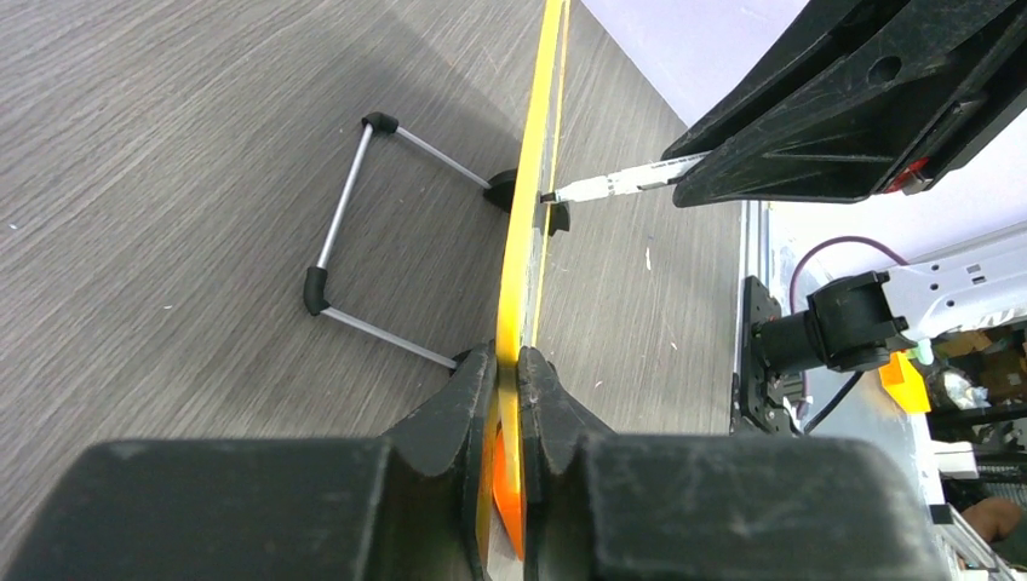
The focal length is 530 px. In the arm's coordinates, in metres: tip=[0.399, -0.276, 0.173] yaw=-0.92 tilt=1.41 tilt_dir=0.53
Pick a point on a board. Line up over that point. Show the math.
Board: pixel (522, 275)
Going straight down, the gripper lands at: (318, 450)
Error right in the picture ≈ -0.012 m (measured in the arm's xy plane; from this camera angle, the point appears right of the landing spot)
Error up in the picture ≈ 0.011 m
Picture right, in the arm's axes = (cos(yaw), sin(yaw)) = (cos(-0.92), sin(-0.92)) = (0.606, -0.796)
Picture up, in the arm's axes = (-sin(yaw), cos(yaw)) = (0.796, 0.606)
Move = error right × picture right + error up × picture up = -0.012 × (0.606, -0.796) + 0.011 × (0.796, 0.606) = (0.001, 0.016) m
Target = tip + move = (0.399, -0.276) + (0.001, 0.016) = (0.400, -0.260) m
Distance to move = √(0.001² + 0.016²) = 0.016 m
Lined up to begin with (within 0.02 m)? 0.016 < 0.02, so yes
